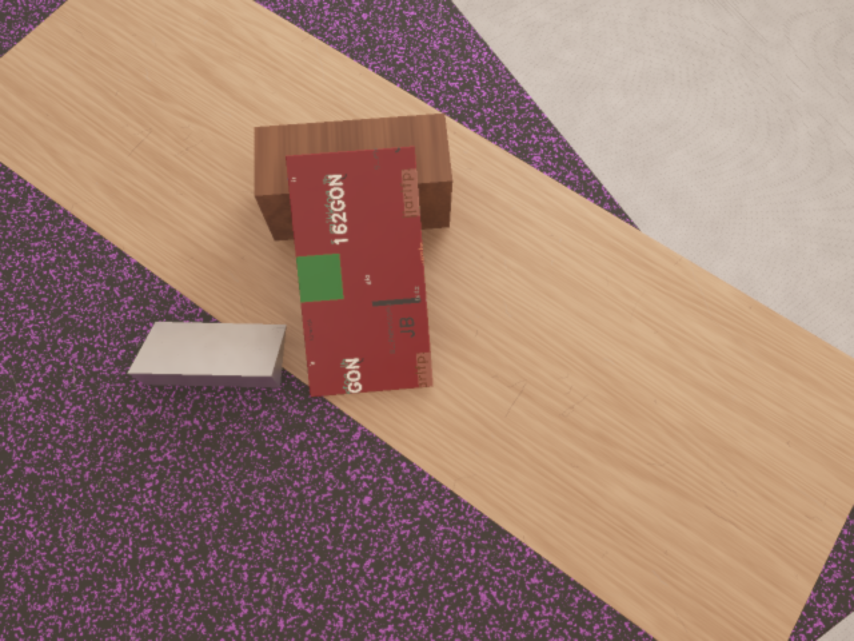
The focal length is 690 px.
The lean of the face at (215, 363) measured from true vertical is 58°.
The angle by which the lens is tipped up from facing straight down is 20°.
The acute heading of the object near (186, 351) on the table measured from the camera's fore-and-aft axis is 89°.
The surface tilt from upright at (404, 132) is 90°.
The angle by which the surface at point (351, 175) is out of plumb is 62°.
